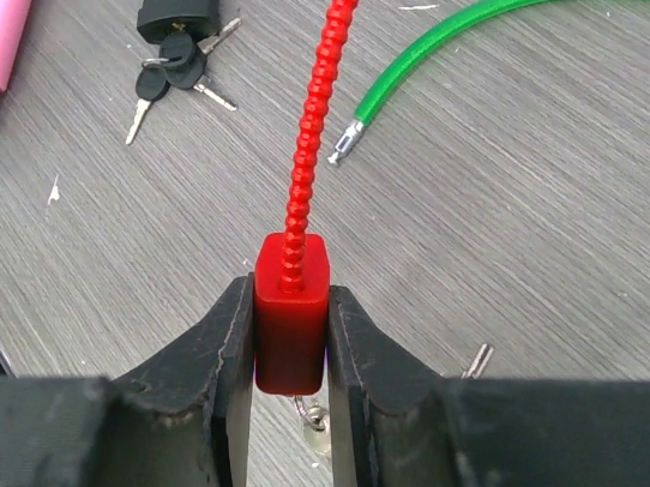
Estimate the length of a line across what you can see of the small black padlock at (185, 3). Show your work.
True size ≈ 5.6 cm
Edges: (141, 6), (218, 2)
Apparent size = √((218 − 141)² + (6 − 2)²) = 77 px
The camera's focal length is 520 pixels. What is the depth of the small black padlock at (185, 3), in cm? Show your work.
Distance = focal length × true size ÷ apparent size = 520 × 5.6 ÷ 77 = 37.8 cm
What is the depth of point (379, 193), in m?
0.319
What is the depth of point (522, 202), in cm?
29.5
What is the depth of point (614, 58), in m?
0.300
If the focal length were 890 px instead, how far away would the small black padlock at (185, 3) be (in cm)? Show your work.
Distance = focal length × true size ÷ apparent size = 890 × 5.6 ÷ 77 = 64.7 cm
